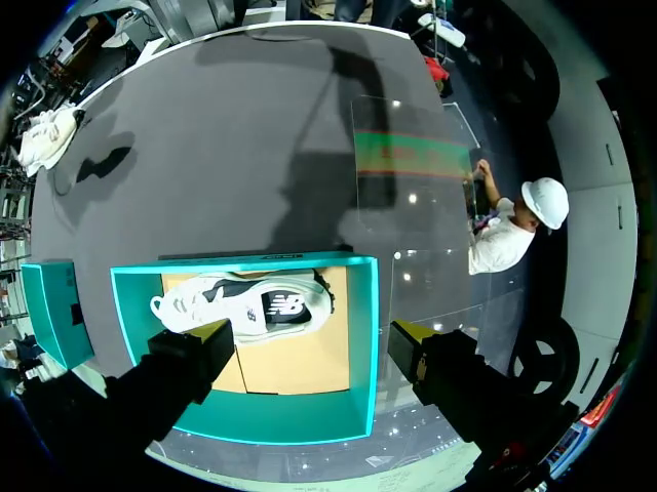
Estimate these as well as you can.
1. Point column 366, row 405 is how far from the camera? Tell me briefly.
About 10.0 inches from the camera.
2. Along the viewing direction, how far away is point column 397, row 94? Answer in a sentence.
That's 15.0 inches.
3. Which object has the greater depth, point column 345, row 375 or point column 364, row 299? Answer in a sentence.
The more distant is point column 345, row 375.
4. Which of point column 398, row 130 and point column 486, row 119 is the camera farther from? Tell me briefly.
Probably point column 486, row 119.
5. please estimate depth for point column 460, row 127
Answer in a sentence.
That's 15.7 inches.
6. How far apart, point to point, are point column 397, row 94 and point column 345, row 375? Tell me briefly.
Around 24.1 inches.
